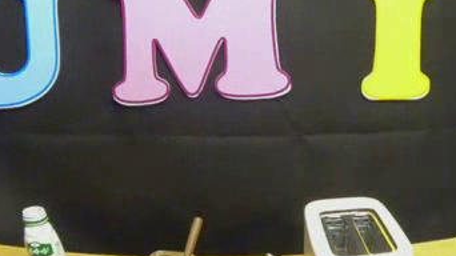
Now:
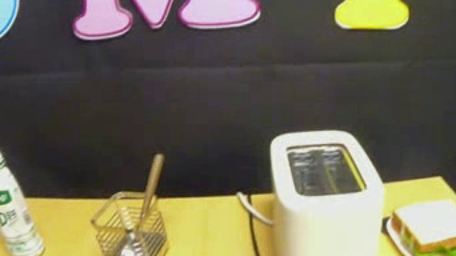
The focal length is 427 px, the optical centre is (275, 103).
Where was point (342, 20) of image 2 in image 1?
[368, 92]
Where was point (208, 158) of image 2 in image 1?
[244, 220]
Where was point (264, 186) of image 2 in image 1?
[299, 247]
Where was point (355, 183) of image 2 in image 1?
[385, 244]
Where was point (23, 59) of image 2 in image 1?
[63, 120]
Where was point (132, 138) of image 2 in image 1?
[170, 199]
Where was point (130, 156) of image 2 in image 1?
[168, 217]
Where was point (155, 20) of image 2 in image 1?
[192, 90]
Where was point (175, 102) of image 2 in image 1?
[209, 166]
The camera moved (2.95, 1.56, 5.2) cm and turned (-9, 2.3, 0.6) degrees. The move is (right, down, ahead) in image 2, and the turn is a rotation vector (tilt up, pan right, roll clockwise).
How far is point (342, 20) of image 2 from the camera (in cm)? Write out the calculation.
Same point in image 1: (368, 92)
Lens distortion: too large to triangulate
Depth by eye ≈ 90.2 cm
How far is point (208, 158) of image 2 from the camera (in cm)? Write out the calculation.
Same point in image 1: (244, 220)
Lens distortion: too large to triangulate
Depth by eye ≈ 93.6 cm
